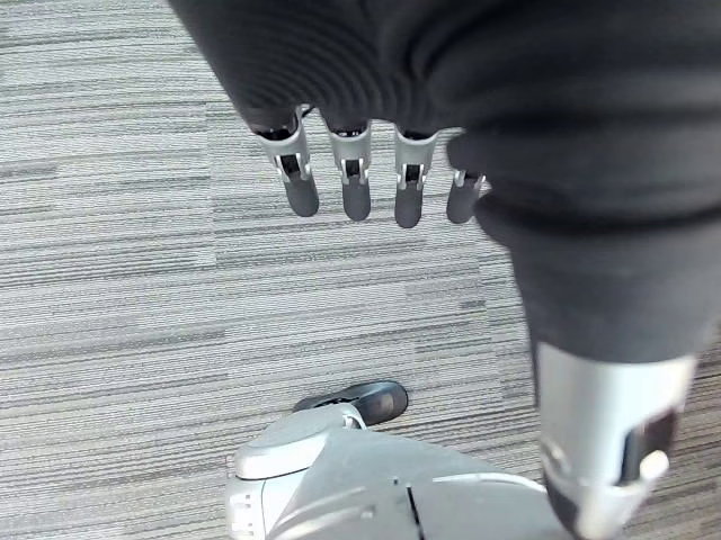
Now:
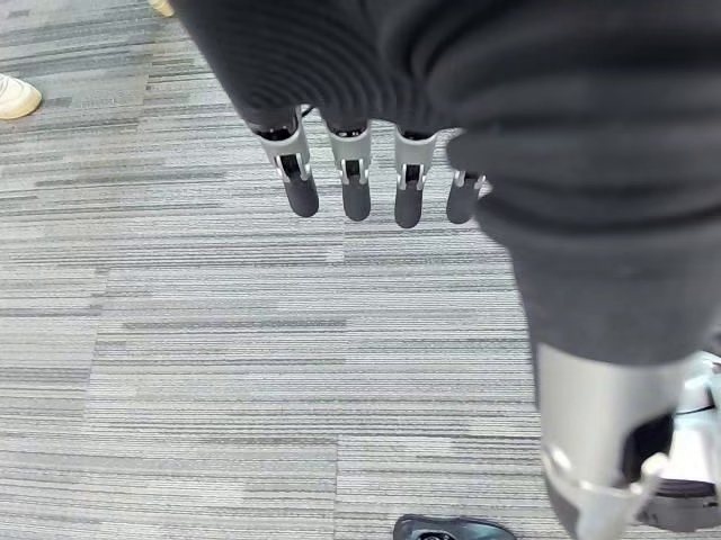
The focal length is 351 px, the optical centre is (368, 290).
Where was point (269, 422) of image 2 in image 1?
[143, 456]
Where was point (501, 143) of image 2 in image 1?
on the gripper
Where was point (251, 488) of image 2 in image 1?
[131, 530]
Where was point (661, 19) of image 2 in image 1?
on the gripper
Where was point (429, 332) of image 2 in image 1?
[318, 333]
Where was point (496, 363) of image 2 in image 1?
[387, 357]
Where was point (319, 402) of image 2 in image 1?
[201, 425]
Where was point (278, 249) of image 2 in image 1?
[134, 255]
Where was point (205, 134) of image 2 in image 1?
[26, 119]
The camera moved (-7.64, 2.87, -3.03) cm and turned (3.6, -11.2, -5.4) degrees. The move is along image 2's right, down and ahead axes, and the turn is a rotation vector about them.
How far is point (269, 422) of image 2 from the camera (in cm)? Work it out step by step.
Match in image 1: (143, 456)
Lens distortion: small
With the camera's turn undone = (143, 456) rotated by (-3.6, 11.2, 5.4) degrees = (211, 448)
Shift in x = 211 - 269 = -58 px
Pixels from centre = 211 - 368 = -157 px
Depth = (focal length · move right - pixels from centre · move ahead) / shift = (351 · (-7.64) - (-157) · (-3.03)) / (-58) = (-2681.64 - 475.71) / (-58) = -3157.35 / (-58) = 54.4 cm
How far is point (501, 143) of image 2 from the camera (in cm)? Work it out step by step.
Match in image 1: it moves with the camera, so can't triangulate
Depth by eye ≈ 5.2 cm
